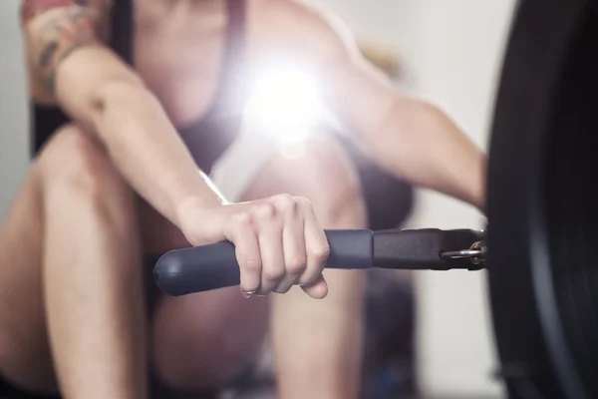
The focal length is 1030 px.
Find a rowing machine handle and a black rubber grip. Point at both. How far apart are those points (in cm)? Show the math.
Rowing machine handle: at (342, 255), depth ≈ 70.7 cm
Black rubber grip: at (227, 265), depth ≈ 66.9 cm
Difference across the image ≈ 7.6 cm
Depth difference = 70.7 - 66.9 = 3.8 cm
Distance = sqrt(difference across the image^2 + depth difference^2) = sqrt(7.6^2 + 3.8^2) = 8.5 cm
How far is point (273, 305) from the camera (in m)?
1.034
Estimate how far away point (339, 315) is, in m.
1.028
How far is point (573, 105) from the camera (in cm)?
64.0
